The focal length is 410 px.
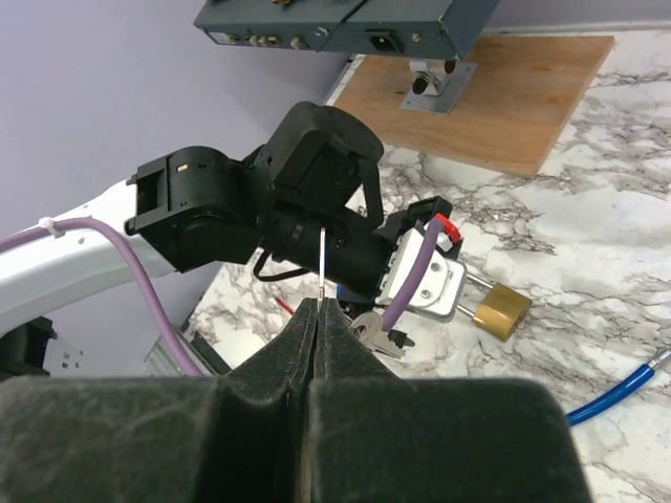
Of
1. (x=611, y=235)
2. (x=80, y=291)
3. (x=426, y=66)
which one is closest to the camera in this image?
(x=80, y=291)

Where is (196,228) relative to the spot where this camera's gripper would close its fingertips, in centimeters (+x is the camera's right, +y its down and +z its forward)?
(-8.8, -3.6, 12.2)

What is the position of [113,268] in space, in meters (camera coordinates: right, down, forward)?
(-0.161, 0.011, 0.294)

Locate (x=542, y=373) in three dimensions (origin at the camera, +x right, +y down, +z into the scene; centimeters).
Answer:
(21.8, 12.8, 43.5)

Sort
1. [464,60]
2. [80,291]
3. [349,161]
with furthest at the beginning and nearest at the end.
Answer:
[464,60] > [80,291] > [349,161]

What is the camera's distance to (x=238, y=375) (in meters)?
0.08

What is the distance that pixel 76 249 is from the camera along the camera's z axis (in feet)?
0.91

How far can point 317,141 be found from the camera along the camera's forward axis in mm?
269

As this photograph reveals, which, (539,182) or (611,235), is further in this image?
(539,182)

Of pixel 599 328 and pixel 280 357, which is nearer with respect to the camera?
pixel 280 357

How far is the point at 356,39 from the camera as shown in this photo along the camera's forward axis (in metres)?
0.37

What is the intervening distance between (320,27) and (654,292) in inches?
16.52

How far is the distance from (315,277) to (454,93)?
367 mm

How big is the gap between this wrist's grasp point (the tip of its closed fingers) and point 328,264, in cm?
18.4

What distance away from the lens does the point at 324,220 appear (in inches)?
12.77

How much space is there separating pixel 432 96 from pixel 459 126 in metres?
0.09

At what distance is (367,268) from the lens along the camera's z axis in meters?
0.34

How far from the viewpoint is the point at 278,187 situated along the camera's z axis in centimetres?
28.7

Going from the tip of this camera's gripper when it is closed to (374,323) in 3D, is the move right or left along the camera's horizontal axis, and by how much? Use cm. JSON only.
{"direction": "right", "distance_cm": 3.4}

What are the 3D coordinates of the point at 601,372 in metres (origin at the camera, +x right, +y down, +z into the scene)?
(0.262, 0.119, 0.406)

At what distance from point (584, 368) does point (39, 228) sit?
499 mm

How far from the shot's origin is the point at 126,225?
0.915 feet

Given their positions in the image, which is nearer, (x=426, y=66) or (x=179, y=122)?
(x=426, y=66)

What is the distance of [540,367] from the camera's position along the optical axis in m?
0.44

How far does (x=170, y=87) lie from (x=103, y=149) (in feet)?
0.51

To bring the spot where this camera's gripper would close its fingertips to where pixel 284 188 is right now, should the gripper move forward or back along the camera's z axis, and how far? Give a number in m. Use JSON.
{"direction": "forward", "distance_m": 0.140}

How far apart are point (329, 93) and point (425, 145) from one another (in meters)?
0.35
